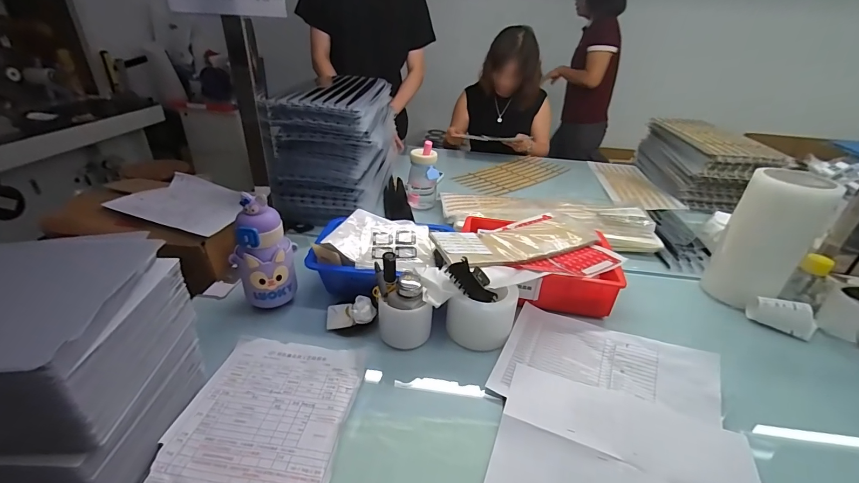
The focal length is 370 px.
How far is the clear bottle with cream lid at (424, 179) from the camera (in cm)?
102.5
